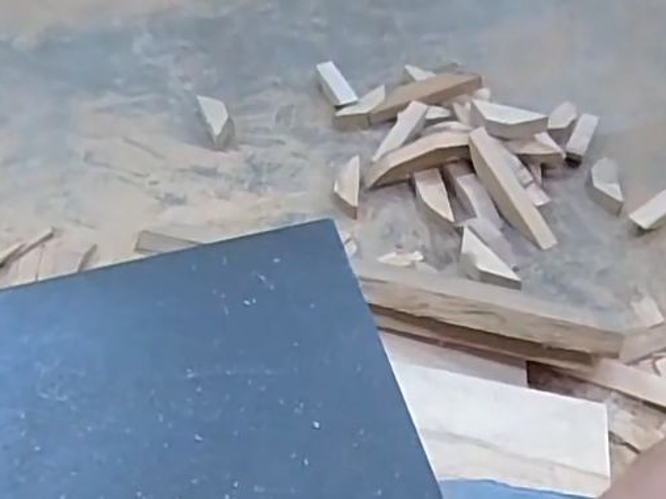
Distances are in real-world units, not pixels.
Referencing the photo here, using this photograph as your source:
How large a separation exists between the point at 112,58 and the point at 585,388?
4.522ft

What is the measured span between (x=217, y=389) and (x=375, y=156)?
1.16m

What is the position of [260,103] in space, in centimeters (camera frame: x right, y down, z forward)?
(-16.4, -33.2, 168.0)

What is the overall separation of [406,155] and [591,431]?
0.68m

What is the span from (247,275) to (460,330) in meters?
0.75

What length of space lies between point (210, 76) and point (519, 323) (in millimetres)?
1042

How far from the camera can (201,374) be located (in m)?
0.40

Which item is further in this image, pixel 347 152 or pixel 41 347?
pixel 347 152

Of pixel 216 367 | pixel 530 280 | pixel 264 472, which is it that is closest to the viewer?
pixel 264 472

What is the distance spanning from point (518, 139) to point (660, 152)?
317 mm

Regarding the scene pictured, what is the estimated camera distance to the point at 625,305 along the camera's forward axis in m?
1.30

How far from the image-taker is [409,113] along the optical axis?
1584 millimetres

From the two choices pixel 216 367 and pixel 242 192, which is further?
pixel 242 192

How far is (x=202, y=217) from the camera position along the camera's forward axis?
147.7 centimetres

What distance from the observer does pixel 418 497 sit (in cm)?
36.0

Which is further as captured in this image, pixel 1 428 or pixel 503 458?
pixel 503 458

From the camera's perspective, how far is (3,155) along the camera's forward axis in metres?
1.59

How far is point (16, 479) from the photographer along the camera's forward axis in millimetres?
366

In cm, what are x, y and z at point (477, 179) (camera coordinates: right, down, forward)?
(28.0, -13.6, 143.1)

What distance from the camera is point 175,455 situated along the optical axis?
0.37 metres

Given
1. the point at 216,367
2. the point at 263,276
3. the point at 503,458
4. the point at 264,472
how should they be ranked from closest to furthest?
the point at 264,472 < the point at 216,367 < the point at 263,276 < the point at 503,458

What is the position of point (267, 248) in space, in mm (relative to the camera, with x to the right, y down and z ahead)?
(-41, 0, 462)

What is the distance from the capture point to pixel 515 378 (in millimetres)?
1164
